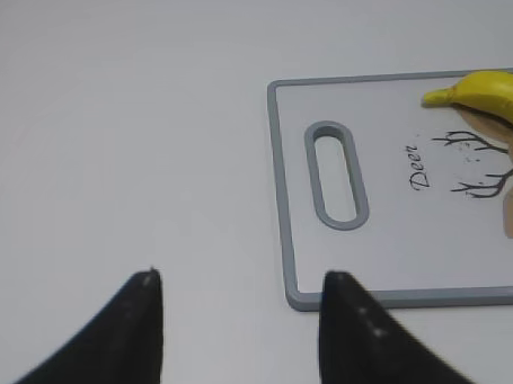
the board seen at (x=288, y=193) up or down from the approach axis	down
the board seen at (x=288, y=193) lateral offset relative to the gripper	right 4 cm
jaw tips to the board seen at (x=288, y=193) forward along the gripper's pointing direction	30 cm
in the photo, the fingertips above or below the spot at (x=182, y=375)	above
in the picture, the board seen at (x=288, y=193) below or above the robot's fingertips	above
